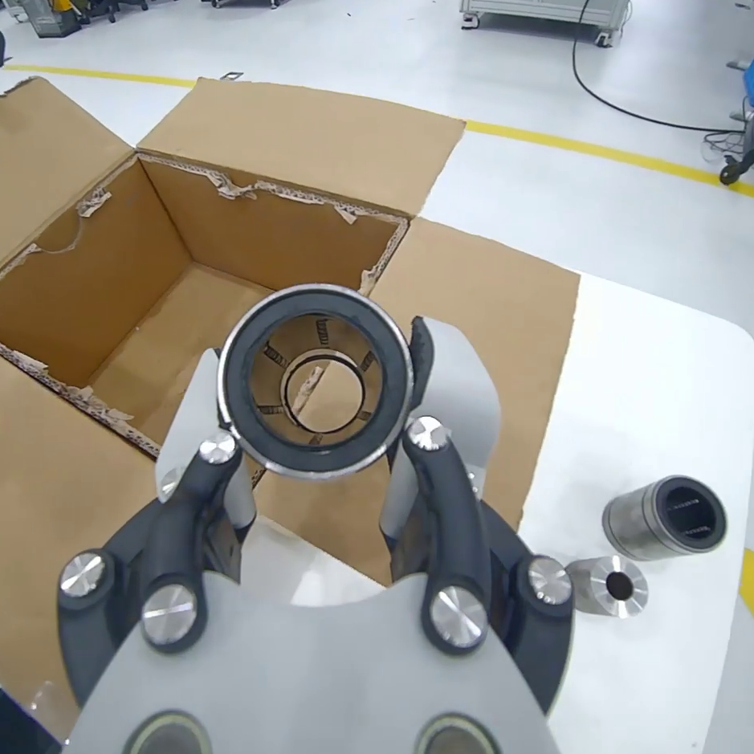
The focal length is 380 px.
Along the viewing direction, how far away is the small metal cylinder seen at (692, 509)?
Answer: 25.3 cm
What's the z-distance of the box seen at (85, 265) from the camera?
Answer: 37.6 cm
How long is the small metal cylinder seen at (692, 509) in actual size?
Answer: 8.1 cm
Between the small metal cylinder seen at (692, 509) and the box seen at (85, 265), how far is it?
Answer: 55.7 cm
